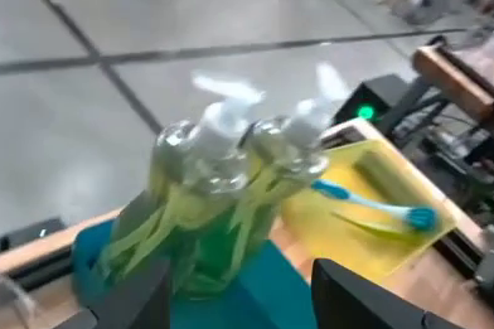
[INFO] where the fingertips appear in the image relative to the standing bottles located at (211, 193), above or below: Below
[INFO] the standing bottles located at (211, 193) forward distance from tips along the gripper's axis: 5 inches
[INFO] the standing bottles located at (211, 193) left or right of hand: Left
